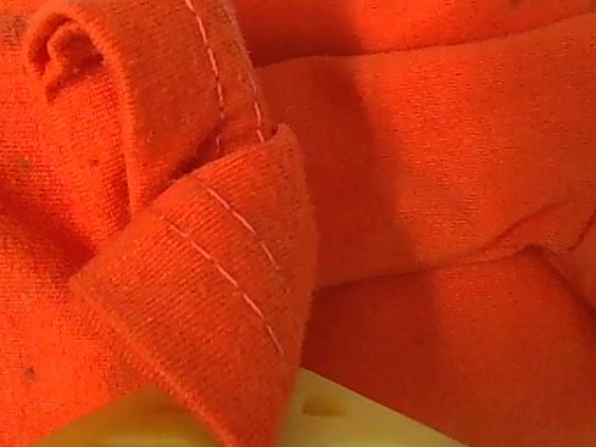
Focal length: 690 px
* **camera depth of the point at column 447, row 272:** 12.8 cm
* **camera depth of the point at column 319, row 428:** 7.8 cm
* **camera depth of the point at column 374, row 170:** 11.8 cm
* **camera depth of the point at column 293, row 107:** 11.6 cm
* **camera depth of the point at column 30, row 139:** 9.2 cm
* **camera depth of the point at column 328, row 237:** 11.7 cm
